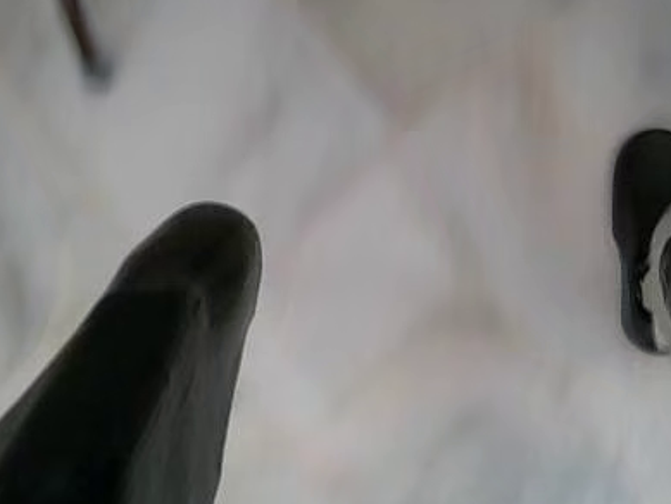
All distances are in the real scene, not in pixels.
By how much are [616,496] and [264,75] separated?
0.490 m

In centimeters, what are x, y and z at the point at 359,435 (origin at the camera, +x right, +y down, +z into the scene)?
(2.3, 16.9, 65.9)

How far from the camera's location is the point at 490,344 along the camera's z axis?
617 mm

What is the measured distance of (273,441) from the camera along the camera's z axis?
68.5cm

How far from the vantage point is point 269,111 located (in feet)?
2.142

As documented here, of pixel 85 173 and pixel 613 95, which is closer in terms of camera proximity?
pixel 613 95

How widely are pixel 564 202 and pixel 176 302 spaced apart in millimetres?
561

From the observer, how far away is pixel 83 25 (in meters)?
0.647

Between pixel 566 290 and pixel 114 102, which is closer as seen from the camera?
pixel 566 290

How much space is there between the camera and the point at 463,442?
632 mm

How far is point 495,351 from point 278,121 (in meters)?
0.287

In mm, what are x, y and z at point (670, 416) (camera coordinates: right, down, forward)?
(286, 142, 580)

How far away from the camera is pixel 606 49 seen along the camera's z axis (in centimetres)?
56.7

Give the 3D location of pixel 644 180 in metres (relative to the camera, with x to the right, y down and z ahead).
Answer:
(0.254, -0.059, 0.552)

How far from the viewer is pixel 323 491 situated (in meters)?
0.674

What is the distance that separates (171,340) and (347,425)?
61.2cm

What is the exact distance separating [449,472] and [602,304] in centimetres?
20.5

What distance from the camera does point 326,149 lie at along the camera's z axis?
642 mm

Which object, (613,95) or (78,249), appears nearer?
(613,95)

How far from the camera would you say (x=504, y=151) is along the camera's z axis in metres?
0.599
